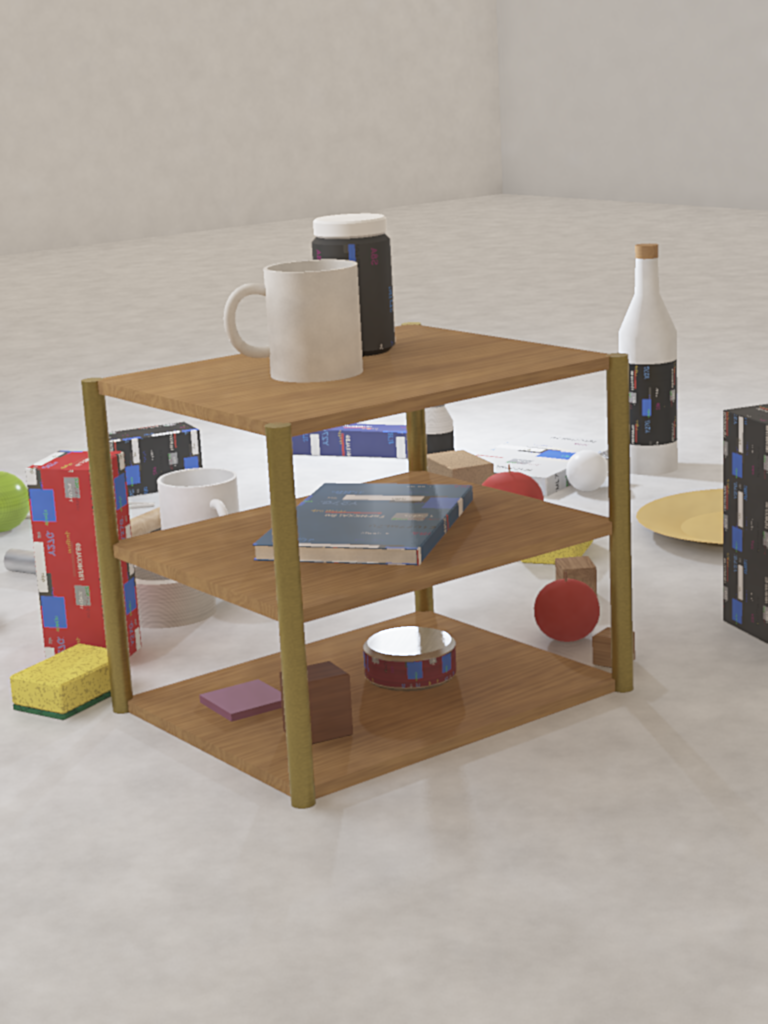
1. How far is the sponge at pixel (63, 683) away from the surface at (193, 898), in metres? Round it.
0.4m
2. Find the distance between the sponge at pixel (63, 683) and the camera. (in metres) Round it.
1.6m
3. I want to know how far the mug at pixel (306, 320) is from the camera. (in metres) Round it.
1.5m
4. does the can at pixel (410, 659) sit further than 0.7m away from the lens
Write 1 for yes and 0 for no.
1
5. Tell me how far into the scene the tile at pixel (243, 700) sits, measured from the camera. (in metres) Round it.
1.6m
6. I'm trying to tell which is farther from the camera, the surface at (328, 359) or the surface at (687, 294).
the surface at (687, 294)
